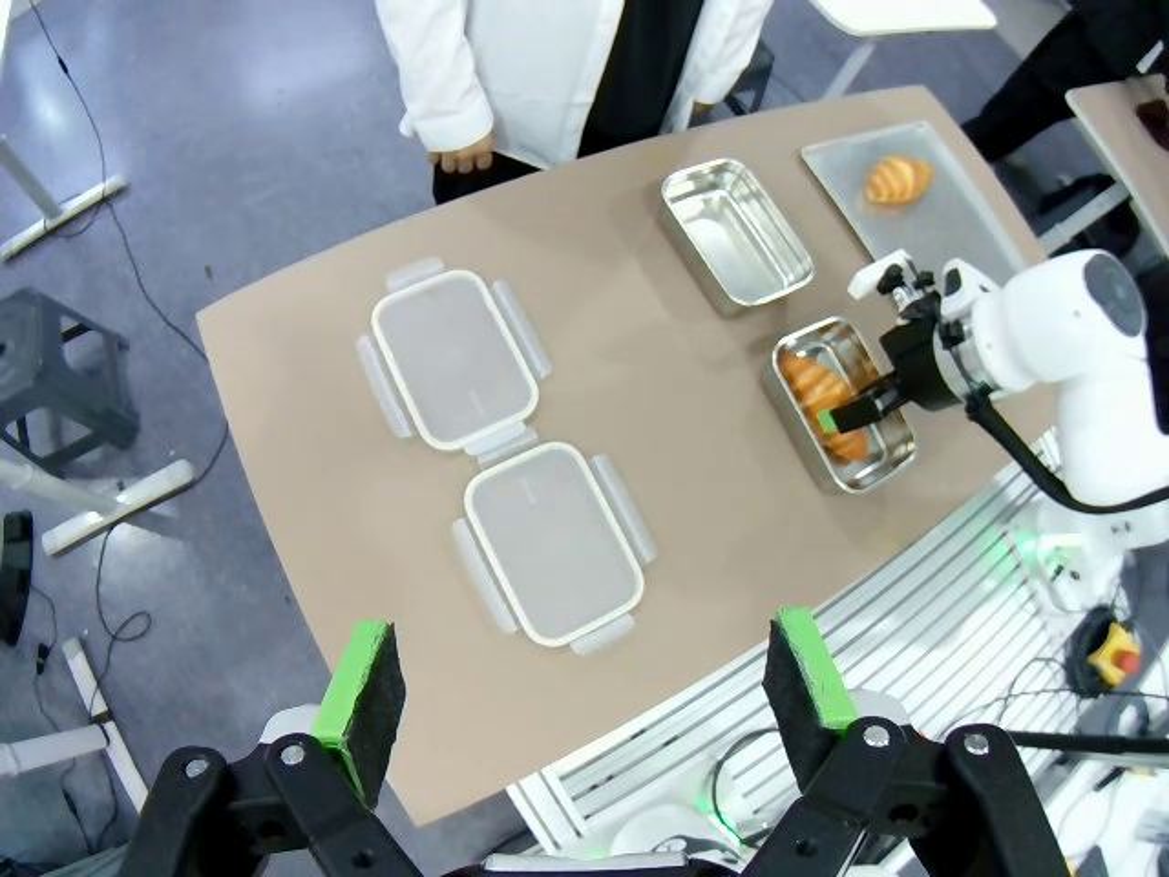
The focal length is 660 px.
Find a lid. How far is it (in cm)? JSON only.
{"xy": [561, 561], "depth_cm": 64.8}
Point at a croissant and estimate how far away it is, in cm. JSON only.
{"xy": [817, 384], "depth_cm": 70.0}
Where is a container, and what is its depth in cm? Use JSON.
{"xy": [727, 229], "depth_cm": 77.9}
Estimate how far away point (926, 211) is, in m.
0.858
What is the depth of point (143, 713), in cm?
128.0
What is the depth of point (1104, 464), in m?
0.406
